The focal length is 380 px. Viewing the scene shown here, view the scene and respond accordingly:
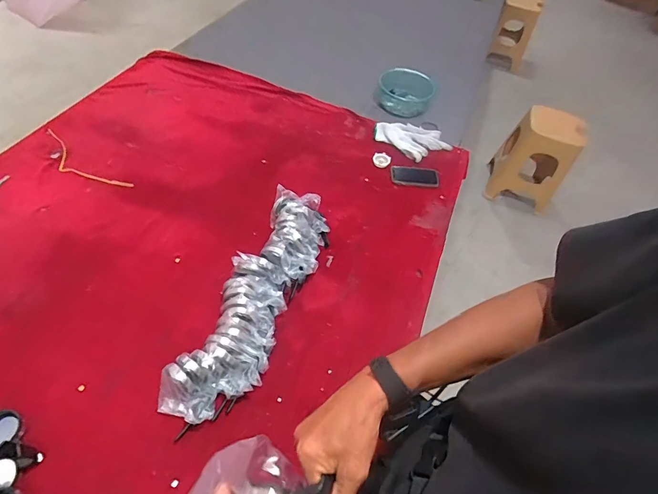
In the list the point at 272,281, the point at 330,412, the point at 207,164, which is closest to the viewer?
the point at 330,412

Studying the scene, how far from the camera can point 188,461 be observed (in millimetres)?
689

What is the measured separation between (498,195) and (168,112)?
1844 mm

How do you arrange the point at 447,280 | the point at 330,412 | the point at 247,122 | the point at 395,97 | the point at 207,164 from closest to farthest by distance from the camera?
the point at 330,412 < the point at 207,164 < the point at 247,122 < the point at 395,97 < the point at 447,280

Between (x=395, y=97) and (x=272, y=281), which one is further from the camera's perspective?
(x=395, y=97)

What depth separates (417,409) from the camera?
1.404 feet

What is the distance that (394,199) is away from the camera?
3.721 ft

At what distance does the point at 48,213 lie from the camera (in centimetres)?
103.6

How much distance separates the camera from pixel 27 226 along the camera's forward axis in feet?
3.287

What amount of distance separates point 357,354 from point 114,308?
23.04 inches

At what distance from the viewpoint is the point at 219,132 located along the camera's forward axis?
1.266 metres

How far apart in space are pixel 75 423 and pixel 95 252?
0.440m

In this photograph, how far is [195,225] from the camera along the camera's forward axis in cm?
106.4

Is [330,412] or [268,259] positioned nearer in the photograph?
[330,412]

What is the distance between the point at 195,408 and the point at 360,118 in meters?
1.067

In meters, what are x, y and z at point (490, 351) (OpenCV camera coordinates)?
(0.179, 0.115, 0.417)

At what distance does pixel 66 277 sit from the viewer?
936 millimetres

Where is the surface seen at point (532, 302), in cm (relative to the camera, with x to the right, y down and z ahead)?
(22.5, 6.1, 41.5)

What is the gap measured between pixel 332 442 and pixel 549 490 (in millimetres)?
194

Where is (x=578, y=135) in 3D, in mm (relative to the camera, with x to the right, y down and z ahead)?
(1364, -611, 2060)

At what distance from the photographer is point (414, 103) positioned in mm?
1433

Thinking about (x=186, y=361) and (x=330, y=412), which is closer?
(x=330, y=412)

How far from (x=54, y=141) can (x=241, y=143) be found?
1.881 ft
